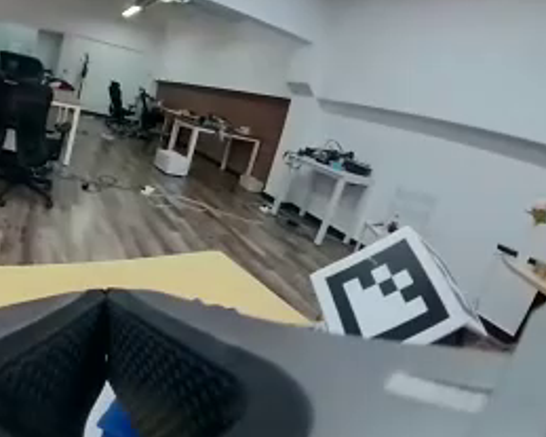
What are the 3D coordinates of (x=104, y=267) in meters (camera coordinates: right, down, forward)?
(-0.269, 0.094, 0.495)

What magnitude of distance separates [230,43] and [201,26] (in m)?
0.635

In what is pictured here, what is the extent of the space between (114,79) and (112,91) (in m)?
0.238

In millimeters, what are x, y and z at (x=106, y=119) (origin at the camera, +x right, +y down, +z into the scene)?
(-2868, -1742, 4986)

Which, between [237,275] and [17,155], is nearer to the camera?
[237,275]

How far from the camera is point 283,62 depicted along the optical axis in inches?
182.37

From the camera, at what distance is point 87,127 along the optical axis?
481.2 cm

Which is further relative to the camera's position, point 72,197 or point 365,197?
point 365,197

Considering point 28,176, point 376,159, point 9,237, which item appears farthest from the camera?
point 376,159

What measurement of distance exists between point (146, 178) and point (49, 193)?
5.099 feet

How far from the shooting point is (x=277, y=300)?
2.170ft

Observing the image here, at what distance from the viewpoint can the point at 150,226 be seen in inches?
96.68

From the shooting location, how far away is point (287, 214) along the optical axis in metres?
4.301

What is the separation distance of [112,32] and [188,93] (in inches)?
75.78

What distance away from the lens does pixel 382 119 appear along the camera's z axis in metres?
3.696

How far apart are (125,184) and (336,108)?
269.3 centimetres

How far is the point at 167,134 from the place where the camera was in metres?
5.527

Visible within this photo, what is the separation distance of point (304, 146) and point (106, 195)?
8.736 ft

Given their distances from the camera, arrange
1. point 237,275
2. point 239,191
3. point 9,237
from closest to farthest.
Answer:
point 237,275, point 9,237, point 239,191

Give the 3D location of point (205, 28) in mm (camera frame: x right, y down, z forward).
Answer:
(-968, -3436, 5202)

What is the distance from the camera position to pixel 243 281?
0.668 metres

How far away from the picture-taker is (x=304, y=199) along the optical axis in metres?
4.449

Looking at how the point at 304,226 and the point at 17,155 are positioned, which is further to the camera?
the point at 304,226
